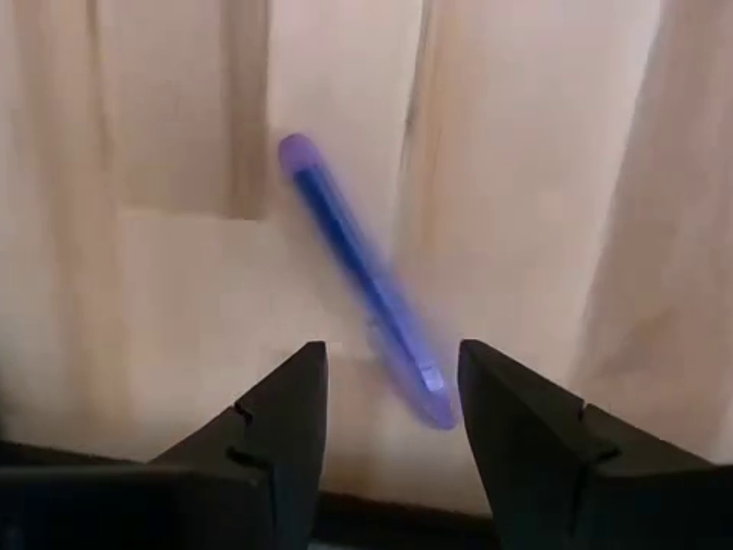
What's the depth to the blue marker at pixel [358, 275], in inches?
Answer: 5.9 in.
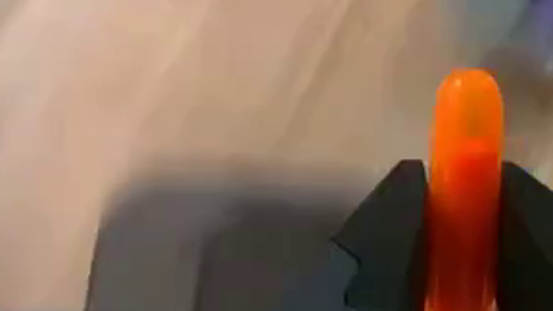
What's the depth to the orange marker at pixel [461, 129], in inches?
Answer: 3.5 in.
